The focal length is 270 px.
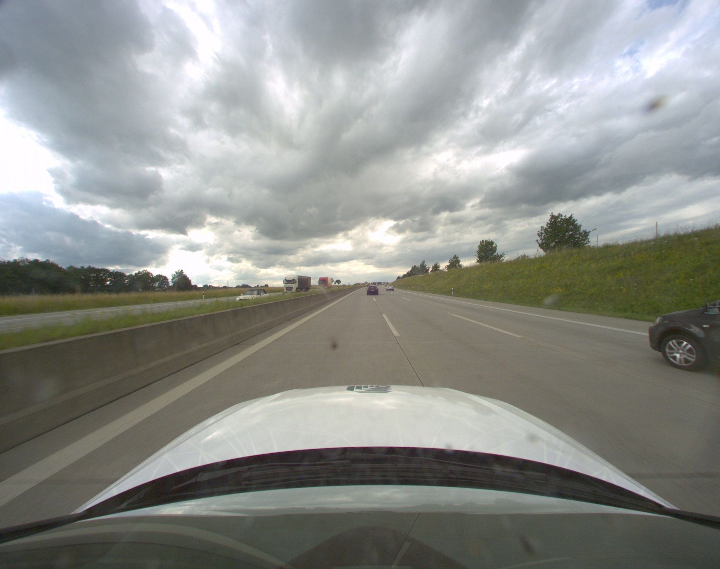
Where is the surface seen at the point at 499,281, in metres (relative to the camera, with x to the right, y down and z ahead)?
(17.59, -0.12, 35.23)

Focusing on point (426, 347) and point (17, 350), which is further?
point (426, 347)

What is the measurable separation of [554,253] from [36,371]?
4114 centimetres

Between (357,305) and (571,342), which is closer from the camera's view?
(571,342)

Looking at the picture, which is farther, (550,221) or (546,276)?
(550,221)

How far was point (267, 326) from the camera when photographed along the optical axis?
31.0ft

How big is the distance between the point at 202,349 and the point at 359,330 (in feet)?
15.4

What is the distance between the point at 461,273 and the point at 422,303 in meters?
39.6

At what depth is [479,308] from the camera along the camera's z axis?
667 inches

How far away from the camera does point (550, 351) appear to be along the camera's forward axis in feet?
19.4

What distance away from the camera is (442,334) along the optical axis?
26.5ft

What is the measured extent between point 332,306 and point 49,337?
53.9 feet

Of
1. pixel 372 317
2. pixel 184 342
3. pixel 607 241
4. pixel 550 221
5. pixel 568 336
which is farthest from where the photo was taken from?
pixel 550 221

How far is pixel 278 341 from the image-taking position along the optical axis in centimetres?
741

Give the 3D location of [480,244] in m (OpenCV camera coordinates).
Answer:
(27.95, -9.11, 64.93)

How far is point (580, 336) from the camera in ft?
25.0

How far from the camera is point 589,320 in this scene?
35.6ft

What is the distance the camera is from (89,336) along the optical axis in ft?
11.5

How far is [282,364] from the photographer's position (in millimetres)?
5229

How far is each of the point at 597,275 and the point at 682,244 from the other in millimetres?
4919

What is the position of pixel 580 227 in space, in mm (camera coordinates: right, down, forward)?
(30833, -7798, 38548)

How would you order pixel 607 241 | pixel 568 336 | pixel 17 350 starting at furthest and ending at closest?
1. pixel 607 241
2. pixel 568 336
3. pixel 17 350

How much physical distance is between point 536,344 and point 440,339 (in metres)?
2.32
